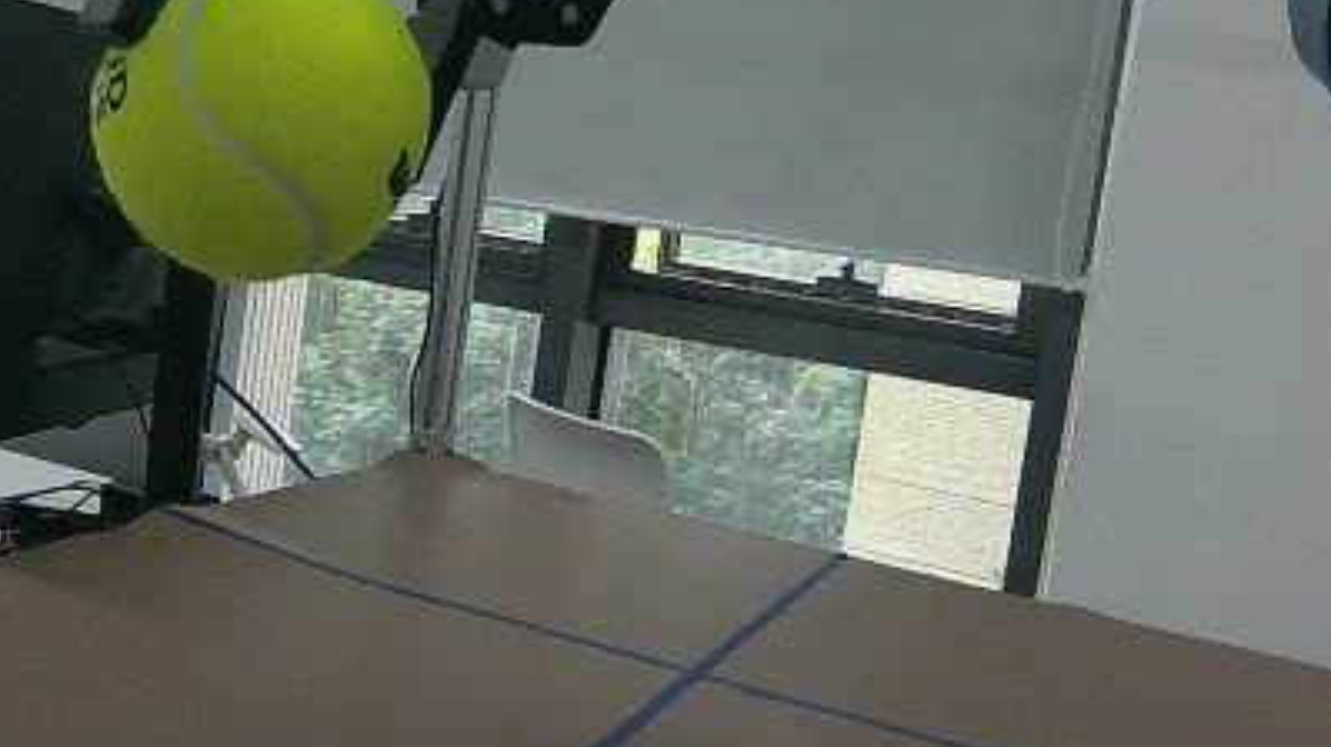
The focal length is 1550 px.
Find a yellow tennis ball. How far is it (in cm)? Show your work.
Location: (258, 131)
Edges: (158, 18), (384, 221)
Span in the image = sqrt((384 - 158)^2 + (221 - 18)^2) = 304 px
Real span: about 6.0 cm
Distance from the camera = focal length * real span / span in the image = 1550 * 6.0 / 304 = 30.6 cm
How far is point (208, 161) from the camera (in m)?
0.30
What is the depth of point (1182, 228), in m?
2.23
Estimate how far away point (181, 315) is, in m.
1.22
